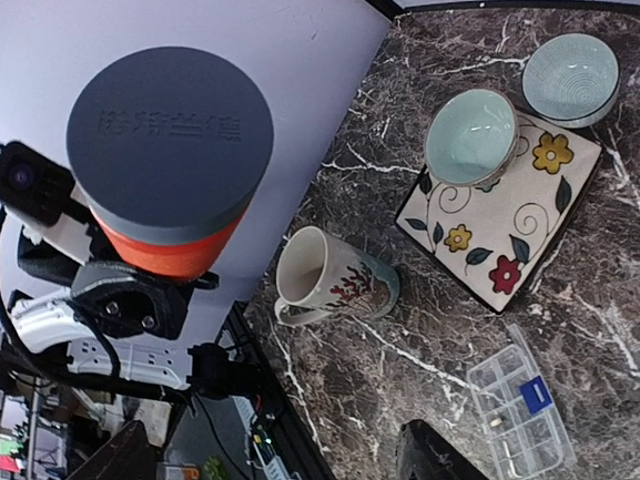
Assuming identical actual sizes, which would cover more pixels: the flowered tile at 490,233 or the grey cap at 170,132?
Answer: the grey cap
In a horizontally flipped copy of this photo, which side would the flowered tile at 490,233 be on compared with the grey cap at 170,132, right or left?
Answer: left
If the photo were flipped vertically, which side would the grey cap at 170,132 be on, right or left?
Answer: left
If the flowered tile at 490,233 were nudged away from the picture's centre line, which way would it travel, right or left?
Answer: right
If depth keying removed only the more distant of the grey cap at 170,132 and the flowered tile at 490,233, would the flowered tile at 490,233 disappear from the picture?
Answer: yes
